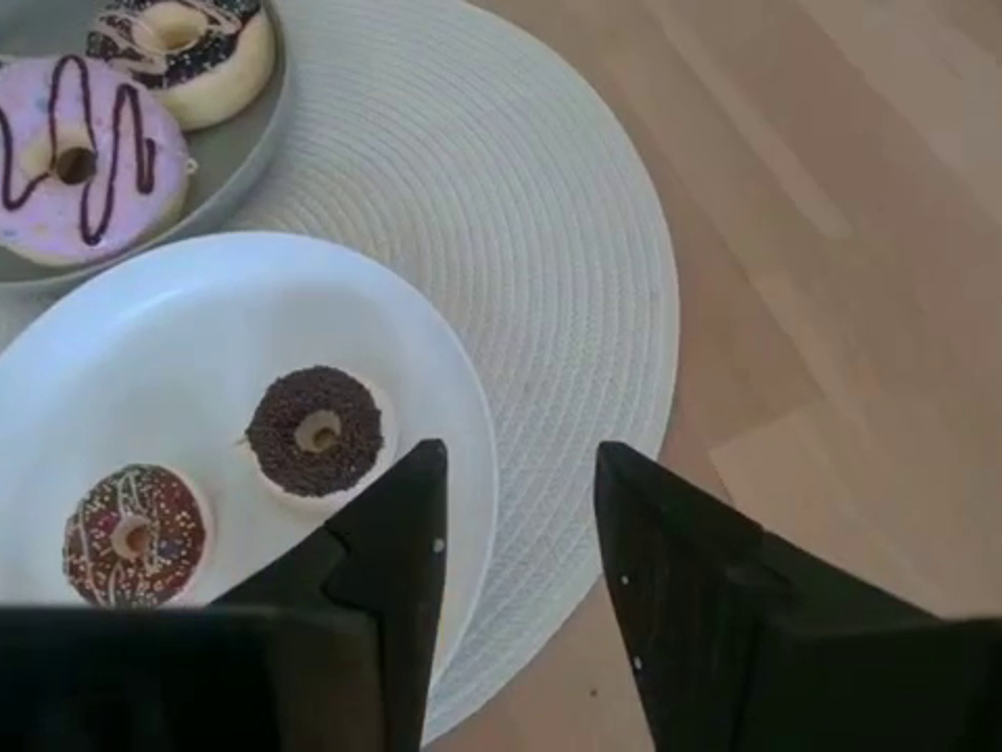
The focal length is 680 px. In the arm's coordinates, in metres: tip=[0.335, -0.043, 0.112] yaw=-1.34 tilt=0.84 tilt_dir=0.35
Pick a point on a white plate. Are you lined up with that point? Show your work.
White plate: pixel (130, 379)
Going straight down, the gripper lands at: (542, 600)
Error right in the picture ~ -0.151 m
Error up in the picture ~ 0.082 m
Picture right, in the arm's axes = (cos(yaw), sin(yaw)) = (cos(-1.34), sin(-1.34)) = (0.229, -0.973)
Picture up, in the arm's axes = (-sin(yaw), cos(yaw)) = (0.973, 0.229)
Move = error right * picture right + error up * picture up = -0.151 * (0.229, -0.973) + 0.082 * (0.973, 0.229) = (0.045, 0.166) m
New position = tip + move = (0.335, -0.043) + (0.045, 0.166) = (0.380, 0.123) m
Distance to move = sqrt(0.045**2 + 0.166**2) = 0.172 m
Lined up (within 0.02 m)? 0.172 >= 0.02, so no
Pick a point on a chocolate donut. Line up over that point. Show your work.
Chocolate donut: pixel (134, 539)
Going straight down, the gripper lands at: (542, 600)
Error right in the picture ~ -0.127 m
Error up in the picture ~ 0.016 m
Picture right, in the arm's axes = (cos(yaw), sin(yaw)) = (cos(-1.34), sin(-1.34)) = (0.229, -0.973)
Picture up, in the arm's axes = (-sin(yaw), cos(yaw)) = (0.973, 0.229)
Move = error right * picture right + error up * picture up = -0.127 * (0.229, -0.973) + 0.016 * (0.973, 0.229) = (-0.014, 0.127) m
New position = tip + move = (0.335, -0.043) + (-0.014, 0.127) = (0.321, 0.084) m
Distance to move = sqrt((-0.014)**2 + 0.127**2) = 0.128 m
Lined up before moving (within 0.02 m)? 0.128 >= 0.02, so no
